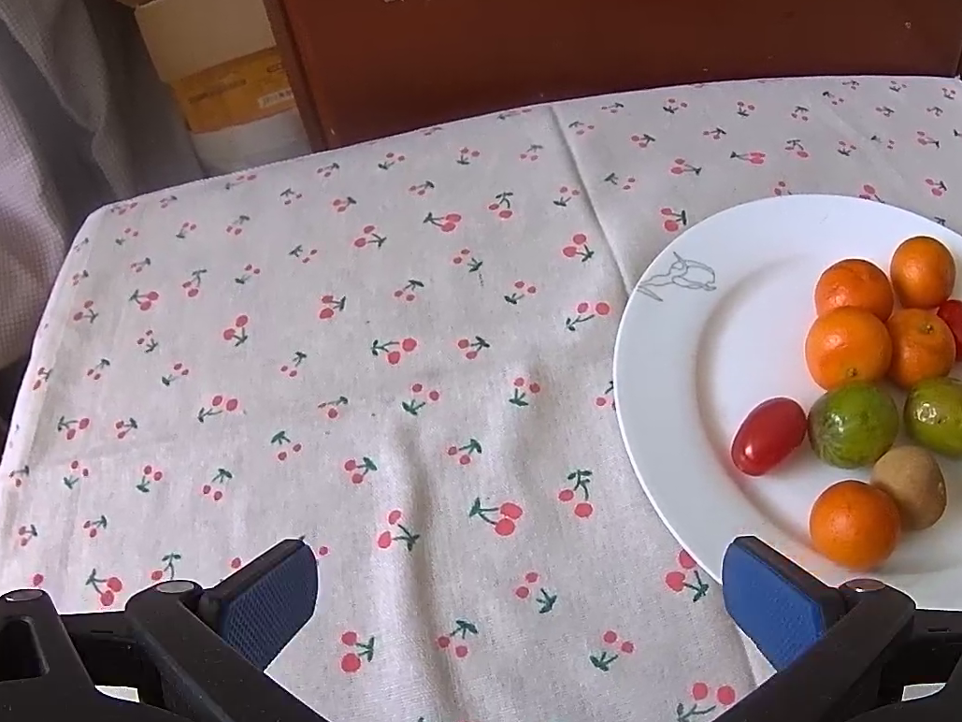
(1) Measured horizontally, which side edge of the photo is a longer distance from the cherry tomato seen at column 772, row 431: right or left?
A) right
B) left
Solution: B
(2) Would the test x > width / 2 evaluate to true for the cherry tomato seen at column 772, row 431?
A) yes
B) no
Solution: A
(3) If I pad the canvas so the tangerine seen at column 845, row 342 ends up centred, which side needs no padding, left or right?
A) right
B) left
Solution: B
(4) Scanning the photo from its right edge to its left, does the centre come after or before the white plate seen at column 715, row 321?
A) before
B) after
Solution: B
